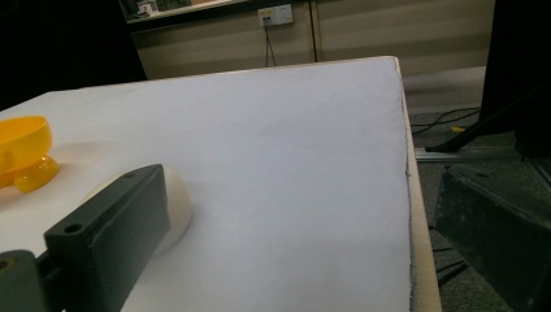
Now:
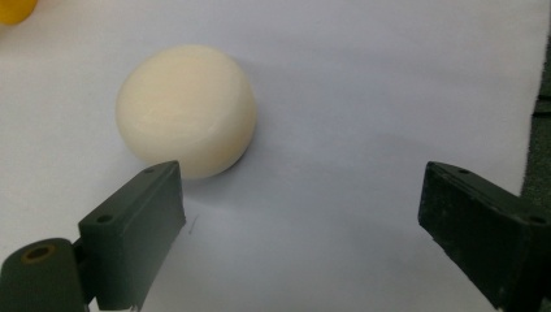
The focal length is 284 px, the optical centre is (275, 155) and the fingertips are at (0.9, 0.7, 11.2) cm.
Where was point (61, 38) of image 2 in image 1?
[61, 193]
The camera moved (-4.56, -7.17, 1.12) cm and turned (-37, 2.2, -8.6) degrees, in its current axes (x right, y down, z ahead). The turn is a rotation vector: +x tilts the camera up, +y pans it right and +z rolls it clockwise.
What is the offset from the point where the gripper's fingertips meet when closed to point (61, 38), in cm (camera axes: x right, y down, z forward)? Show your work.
Match in image 1: (61, 193)
Lens distortion: small
Corrected for the turn = (61, 193) rotated by (37, -2.2, 8.6) degrees = (13, -51)
Disparity in y = -51 - 38 = -89 px
Pixels from centre = -51 - 155 = -206 px
Depth = (focal length · move down - pixels from centre · move ahead) / disparity = (284 · (-7.17) - (-206) · 1.12) / (-89) = (-2036.28 - (-230.72)) / (-89) = -1805.56 / (-89) = 20.3 cm
Right of the camera ≈ -15.4 cm
Down from the camera ≈ -8.5 cm
From the fingertips = (right, down, depth) - fingertips = (-15.4, -8.5, 20.3) - (0.9, 0.7, 11.2) = (-16.3, -9.2, 9.1) cm
Would the fingertips close on that exact spot? no
